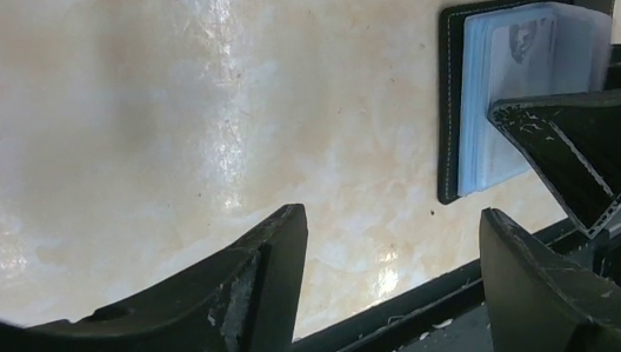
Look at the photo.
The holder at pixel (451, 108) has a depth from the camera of 243 mm.
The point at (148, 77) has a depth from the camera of 172 mm.
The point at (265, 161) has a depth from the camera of 206 mm.
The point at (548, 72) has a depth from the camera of 266 mm.
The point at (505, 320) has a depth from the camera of 109 mm.
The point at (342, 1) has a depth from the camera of 201 mm.
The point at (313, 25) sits 198 mm from the camera.
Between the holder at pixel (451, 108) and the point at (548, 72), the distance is 72 mm.
